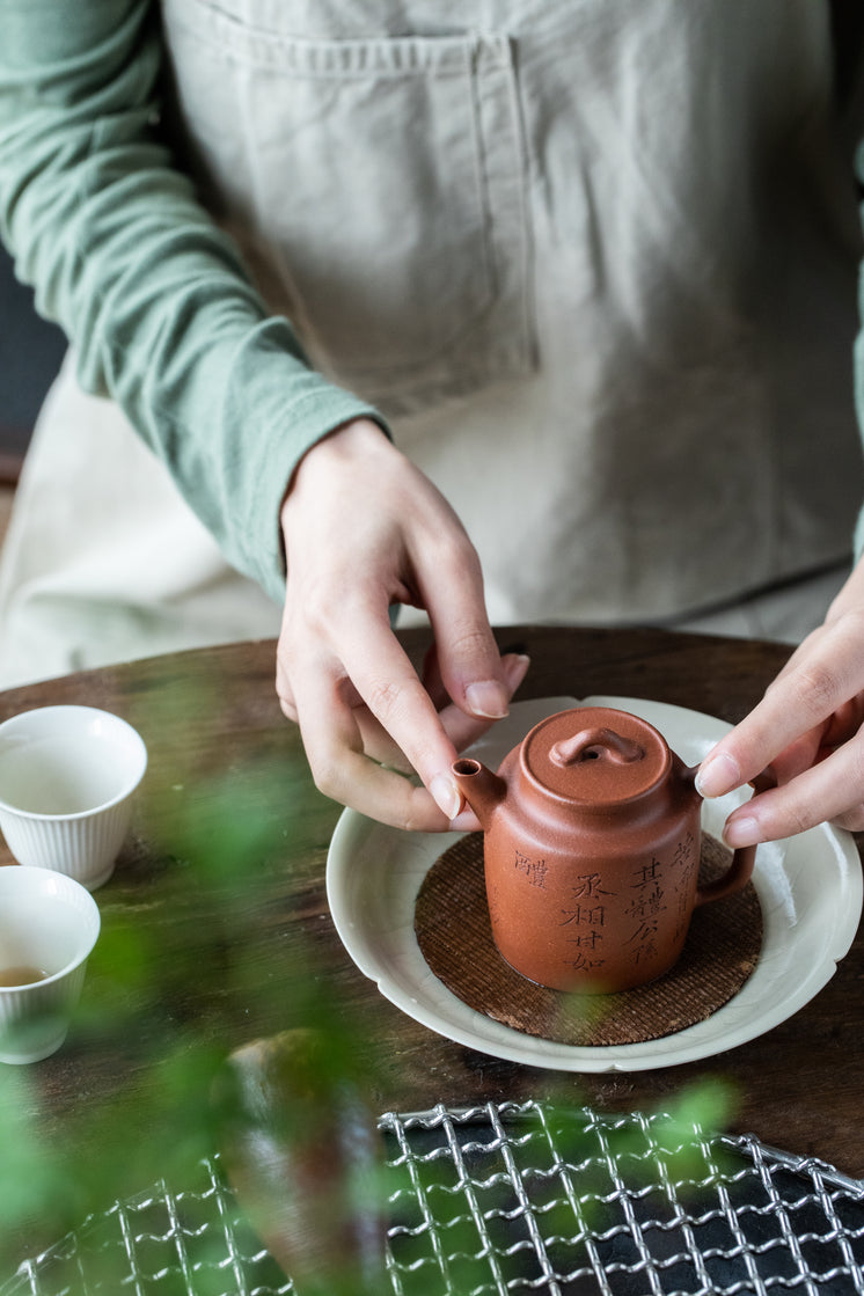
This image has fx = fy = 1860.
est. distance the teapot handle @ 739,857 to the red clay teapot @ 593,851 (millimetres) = 66
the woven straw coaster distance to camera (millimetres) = 624
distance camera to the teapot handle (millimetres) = 636
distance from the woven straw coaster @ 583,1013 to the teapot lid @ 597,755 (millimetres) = 88
